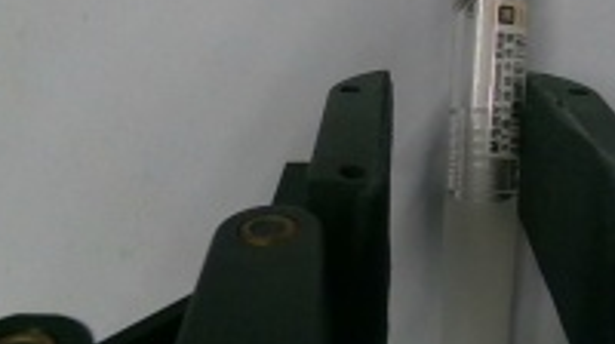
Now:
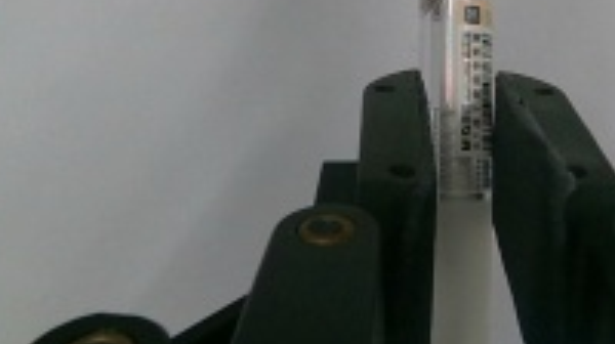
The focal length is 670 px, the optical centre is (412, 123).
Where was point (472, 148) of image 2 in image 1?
moved
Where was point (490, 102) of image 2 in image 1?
moved
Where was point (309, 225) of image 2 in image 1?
on the gripper
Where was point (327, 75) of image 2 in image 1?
out of view
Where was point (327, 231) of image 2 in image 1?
on the gripper
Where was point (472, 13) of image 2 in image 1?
moved
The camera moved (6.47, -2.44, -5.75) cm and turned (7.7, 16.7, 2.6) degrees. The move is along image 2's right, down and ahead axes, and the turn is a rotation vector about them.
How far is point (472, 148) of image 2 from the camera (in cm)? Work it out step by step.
In image 1: it moved, so can't triangulate
Depth by eye ≈ 10.2 cm
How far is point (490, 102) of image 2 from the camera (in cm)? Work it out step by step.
In image 1: it moved, so can't triangulate
Depth by eye ≈ 10.4 cm
